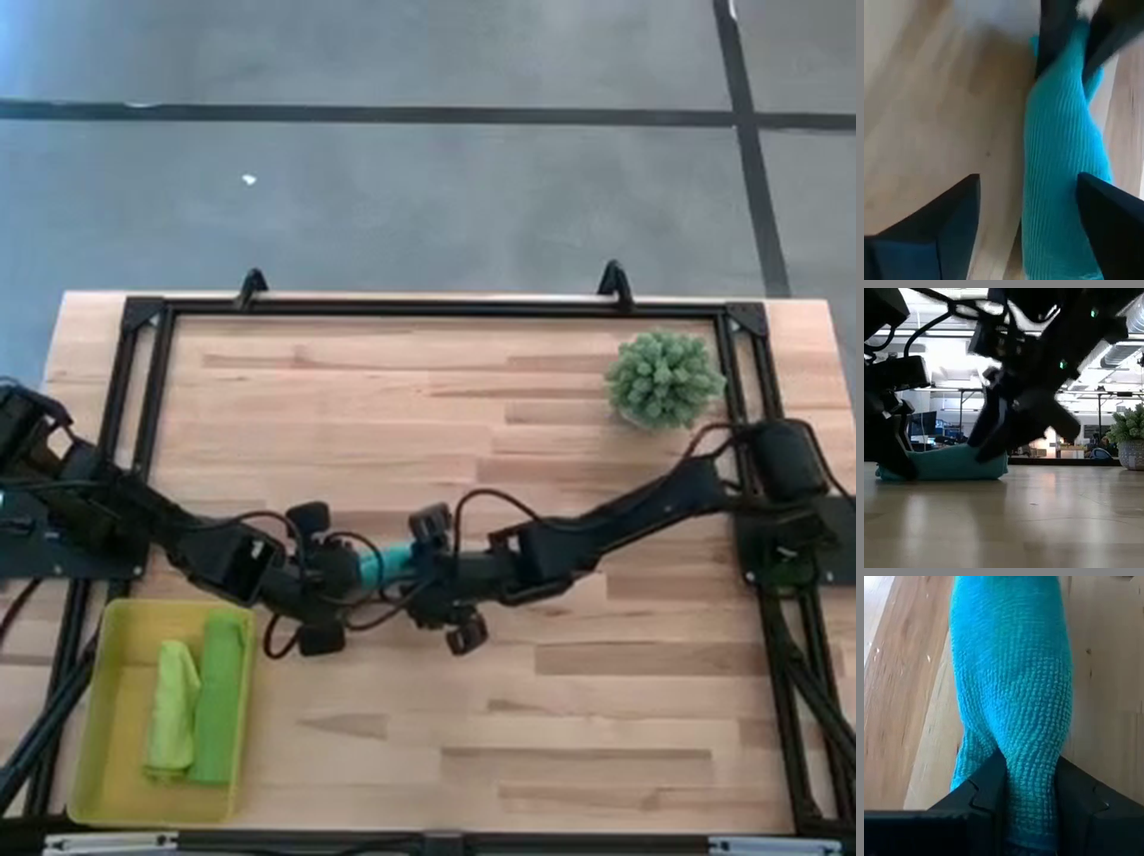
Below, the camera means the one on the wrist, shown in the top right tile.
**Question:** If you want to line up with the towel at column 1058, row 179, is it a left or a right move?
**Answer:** Right.

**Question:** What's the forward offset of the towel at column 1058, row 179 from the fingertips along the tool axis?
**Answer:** Approx. 0.5 cm.

